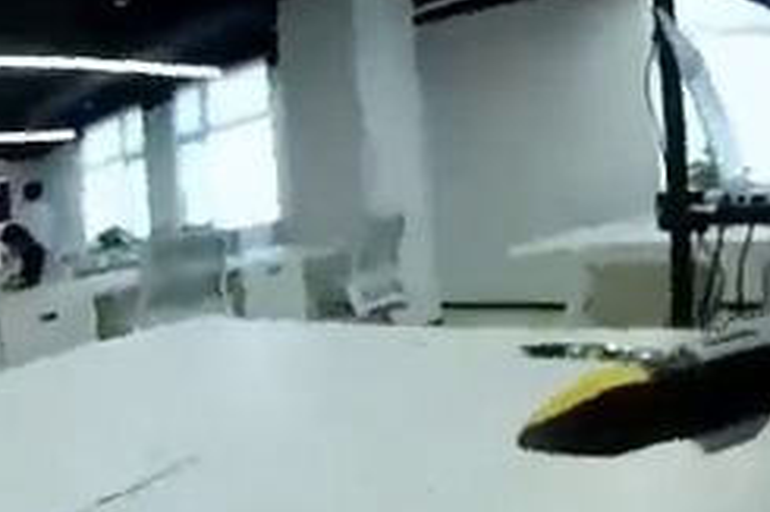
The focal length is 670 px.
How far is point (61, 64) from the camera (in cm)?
439.4
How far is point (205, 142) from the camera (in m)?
5.647
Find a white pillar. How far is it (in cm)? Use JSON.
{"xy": [353, 130], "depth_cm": 443.5}
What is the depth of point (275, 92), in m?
5.153
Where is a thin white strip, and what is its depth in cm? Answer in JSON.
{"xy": [39, 136], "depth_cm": 539.1}
